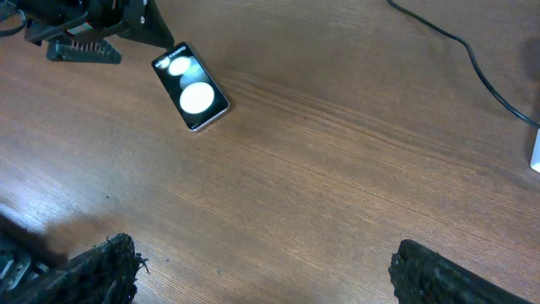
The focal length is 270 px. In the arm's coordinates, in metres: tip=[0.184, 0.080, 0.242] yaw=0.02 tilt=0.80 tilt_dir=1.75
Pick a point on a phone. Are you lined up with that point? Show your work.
Phone: at (199, 100)
Going straight down, the gripper lands at: (302, 254)
Error right in the picture ≈ -0.151 m
Error up in the picture ≈ 0.223 m
Picture right, in the arm's axes = (cos(yaw), sin(yaw)) = (cos(0.02), sin(0.02)) = (1.000, 0.020)
Picture up, in the arm's axes = (-sin(yaw), cos(yaw)) = (-0.020, 1.000)
Move = error right × picture right + error up × picture up = -0.151 × (1.000, 0.020) + 0.223 × (-0.020, 1.000) = (-0.155, 0.220) m
New position = tip + move = (0.184, 0.080) + (-0.155, 0.220) = (0.029, 0.300) m
Length of the move = √((-0.155)² + 0.220²) = 0.269 m
Lined up (within 0.02 m)? 0.269 ≥ 0.02, so no
